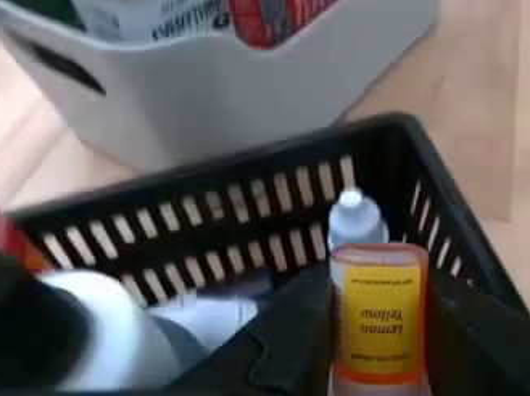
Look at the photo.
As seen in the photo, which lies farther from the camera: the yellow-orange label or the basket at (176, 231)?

the basket

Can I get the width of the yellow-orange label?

1.4 centimeters

